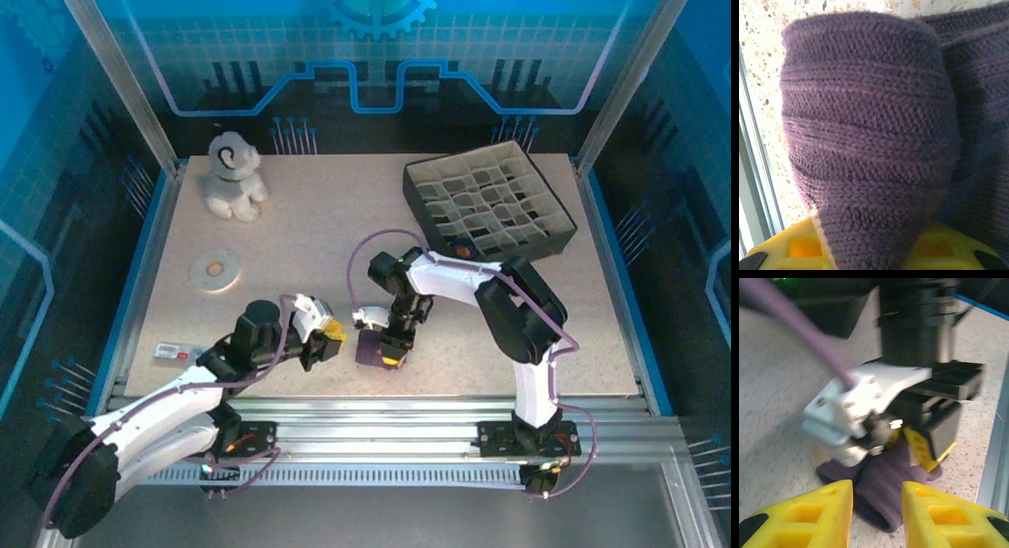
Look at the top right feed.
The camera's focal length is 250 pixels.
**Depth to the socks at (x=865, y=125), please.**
0.053 m

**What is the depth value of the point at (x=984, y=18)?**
0.073 m

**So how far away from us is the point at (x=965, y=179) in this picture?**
0.083 m

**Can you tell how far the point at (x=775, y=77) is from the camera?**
0.122 m

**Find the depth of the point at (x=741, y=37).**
0.126 m

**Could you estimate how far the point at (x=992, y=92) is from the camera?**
0.072 m

